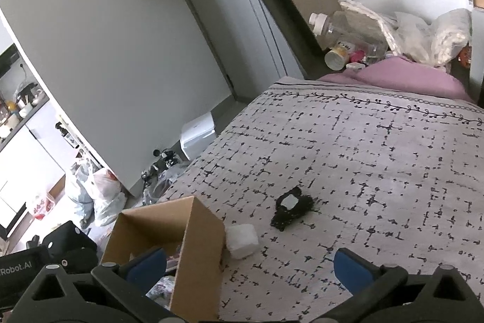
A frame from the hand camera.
The camera's distance to the white foam block comes out to 0.340 meters.
Edge to edge, the white foam block spans 0.045 meters.
From the viewpoint of this photo, the bedspread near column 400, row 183 is 0.320 meters away.
